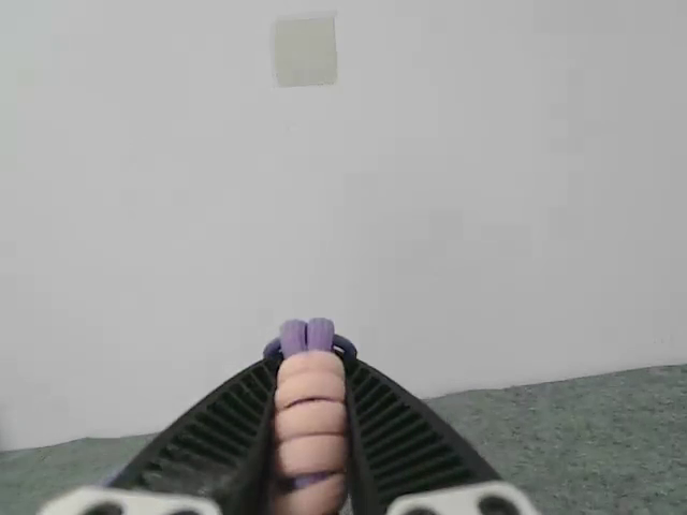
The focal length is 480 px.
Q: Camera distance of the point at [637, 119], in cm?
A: 46.6 centimeters
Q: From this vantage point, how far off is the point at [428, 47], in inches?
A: 17.8 inches
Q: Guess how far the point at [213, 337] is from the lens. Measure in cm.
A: 50.2 centimeters
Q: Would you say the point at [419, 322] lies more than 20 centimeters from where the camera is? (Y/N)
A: Y
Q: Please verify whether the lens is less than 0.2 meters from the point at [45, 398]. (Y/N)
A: N
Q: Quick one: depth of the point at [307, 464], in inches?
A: 3.8 inches
